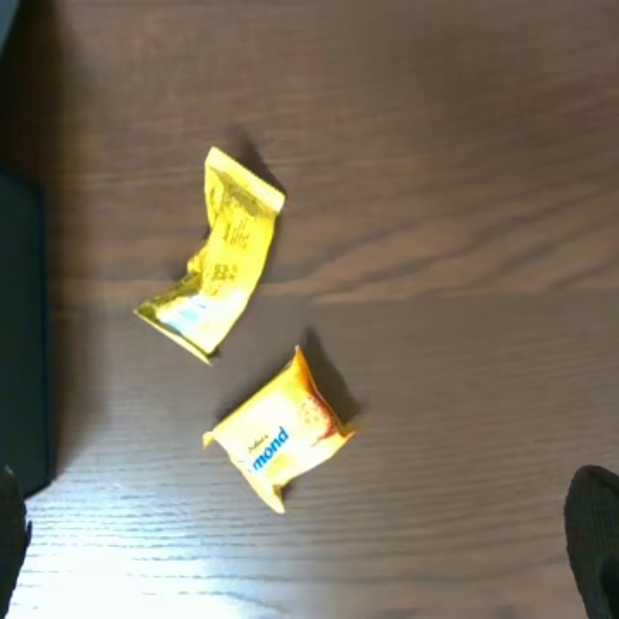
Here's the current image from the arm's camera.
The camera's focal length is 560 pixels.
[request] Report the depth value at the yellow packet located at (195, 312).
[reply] About 30.2 cm.
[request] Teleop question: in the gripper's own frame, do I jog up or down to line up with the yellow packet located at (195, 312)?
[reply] Down.
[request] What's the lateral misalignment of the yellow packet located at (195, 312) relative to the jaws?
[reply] Left 5.1 cm.
